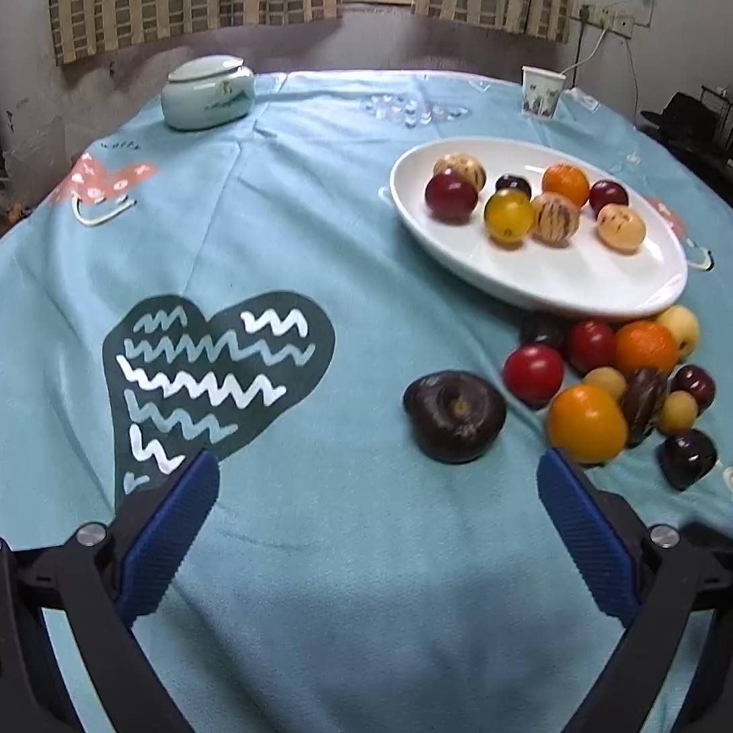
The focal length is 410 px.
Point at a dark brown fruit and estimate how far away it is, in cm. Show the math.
Pixel: (456, 411)
Edge pixels: (442, 371), (474, 459)
Span in the image = √((474 - 442)² + (459 - 371)²) = 94 px
True span ≈ 4.4 cm
Distance = focal length × true span / span in the image = 410 × 4.4 / 94 = 19.2 cm
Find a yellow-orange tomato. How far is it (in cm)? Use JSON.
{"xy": [587, 427], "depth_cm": 16.8}
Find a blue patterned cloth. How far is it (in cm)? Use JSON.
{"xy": [370, 608], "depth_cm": 13.7}
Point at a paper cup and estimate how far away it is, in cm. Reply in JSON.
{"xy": [543, 87], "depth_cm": 52.0}
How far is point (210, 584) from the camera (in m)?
0.137
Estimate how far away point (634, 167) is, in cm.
45.2
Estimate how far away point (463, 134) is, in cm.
48.1
